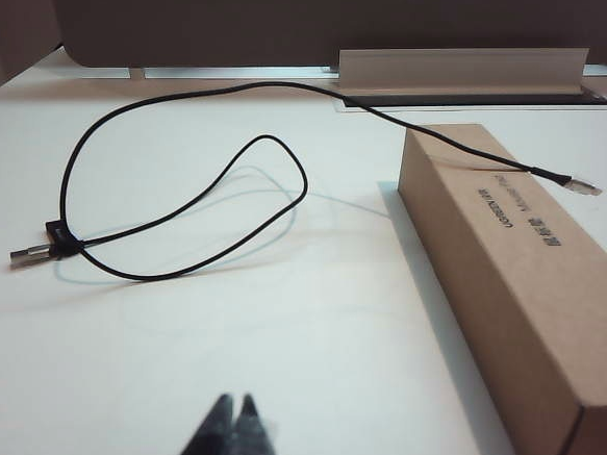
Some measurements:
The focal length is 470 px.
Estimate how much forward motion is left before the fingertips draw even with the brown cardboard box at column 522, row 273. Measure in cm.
13.9 centimeters.
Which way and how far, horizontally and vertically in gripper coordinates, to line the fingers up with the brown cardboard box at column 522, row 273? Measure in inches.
Right: 5.2 inches, down: 2.5 inches.
